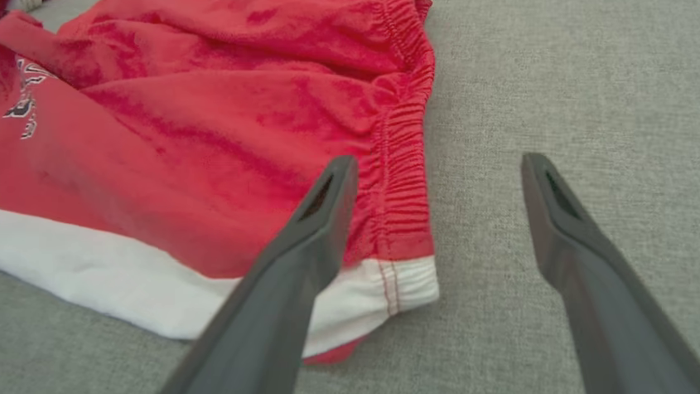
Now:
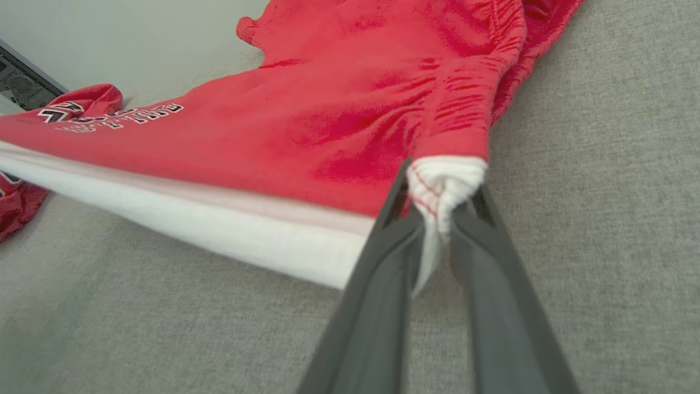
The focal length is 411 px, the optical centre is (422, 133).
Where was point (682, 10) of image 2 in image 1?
out of view
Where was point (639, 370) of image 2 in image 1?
[609, 153]
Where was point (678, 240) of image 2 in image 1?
[638, 94]
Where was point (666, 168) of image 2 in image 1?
[632, 59]
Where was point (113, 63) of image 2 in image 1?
out of view
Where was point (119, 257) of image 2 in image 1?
hidden
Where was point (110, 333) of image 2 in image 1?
hidden
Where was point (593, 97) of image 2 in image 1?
[584, 17]
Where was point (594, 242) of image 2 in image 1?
[581, 90]
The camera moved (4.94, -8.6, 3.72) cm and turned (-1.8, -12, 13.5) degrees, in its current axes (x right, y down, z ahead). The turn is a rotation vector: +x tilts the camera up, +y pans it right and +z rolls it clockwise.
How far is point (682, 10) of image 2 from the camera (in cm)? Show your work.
Same point in image 1: out of view, so can't triangulate
Depth by eye ≈ 19.1 cm
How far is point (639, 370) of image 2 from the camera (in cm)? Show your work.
Same point in image 1: (609, 153)
Lens distortion: small
Corrected for the turn = (609, 153) rotated by (1.8, 12, -13.5) degrees = (723, 81)
Shift in y = 81 − 370 = -289 px
Pixels from centre = 81 − 133 = -52 px
Depth = (focal length × move down − pixels from centre × move ahead) ÷ shift = (411 × (-8.6) − (-52) × 3.72) ÷ (-289) = (-3534.6 − (-193.44)) ÷ (-289) = -3341.16 ÷ (-289) = 11.6 cm
